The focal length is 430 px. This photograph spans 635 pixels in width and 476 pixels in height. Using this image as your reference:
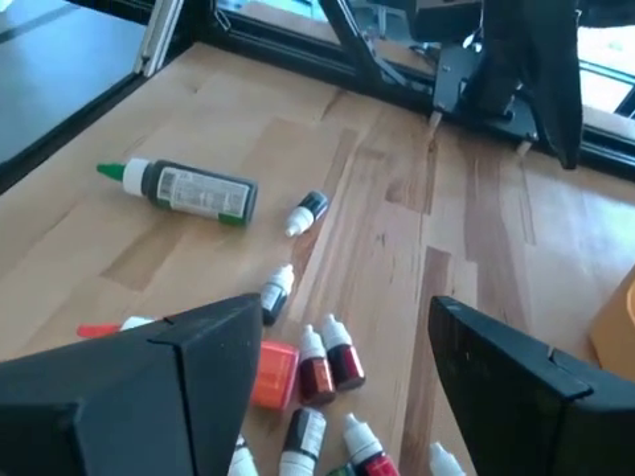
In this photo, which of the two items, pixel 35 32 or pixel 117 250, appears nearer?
pixel 117 250

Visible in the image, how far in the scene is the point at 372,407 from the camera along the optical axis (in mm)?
255

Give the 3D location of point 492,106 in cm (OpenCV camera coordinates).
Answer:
(20.2, -15.2, 49.5)

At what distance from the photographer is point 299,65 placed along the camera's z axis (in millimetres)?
514

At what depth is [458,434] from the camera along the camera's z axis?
0.255 meters

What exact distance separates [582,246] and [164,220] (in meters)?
0.374

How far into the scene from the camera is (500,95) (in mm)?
486

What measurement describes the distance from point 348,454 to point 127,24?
558 mm

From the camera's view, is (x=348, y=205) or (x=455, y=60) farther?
(x=455, y=60)

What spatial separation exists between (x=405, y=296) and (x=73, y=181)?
27.0 cm

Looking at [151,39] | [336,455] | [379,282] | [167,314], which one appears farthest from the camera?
[151,39]

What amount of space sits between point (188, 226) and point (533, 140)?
15.49 inches

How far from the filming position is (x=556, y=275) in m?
0.368

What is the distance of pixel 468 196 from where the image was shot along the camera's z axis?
1.377ft

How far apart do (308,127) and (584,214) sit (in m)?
0.295

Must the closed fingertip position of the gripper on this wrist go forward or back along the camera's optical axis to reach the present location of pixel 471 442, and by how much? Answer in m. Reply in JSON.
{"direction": "back", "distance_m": 0.024}

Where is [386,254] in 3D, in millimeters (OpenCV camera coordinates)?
(55, 13, 344)

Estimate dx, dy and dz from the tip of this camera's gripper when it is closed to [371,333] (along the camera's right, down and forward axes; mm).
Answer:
(27, 46, 181)

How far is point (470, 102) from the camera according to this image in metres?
0.503

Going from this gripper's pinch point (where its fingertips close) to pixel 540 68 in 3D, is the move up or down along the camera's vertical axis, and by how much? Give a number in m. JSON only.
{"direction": "up", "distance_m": 0.082}

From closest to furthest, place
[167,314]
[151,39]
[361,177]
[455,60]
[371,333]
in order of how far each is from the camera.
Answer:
[167,314] < [371,333] < [361,177] < [151,39] < [455,60]

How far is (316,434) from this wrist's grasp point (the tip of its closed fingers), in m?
0.141

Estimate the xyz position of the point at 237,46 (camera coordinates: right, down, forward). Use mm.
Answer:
(-98, -233, 518)

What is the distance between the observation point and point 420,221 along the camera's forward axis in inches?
14.96

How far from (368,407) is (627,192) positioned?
16.68 inches

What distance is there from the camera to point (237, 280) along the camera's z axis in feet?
0.975

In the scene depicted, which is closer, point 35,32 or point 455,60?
point 455,60
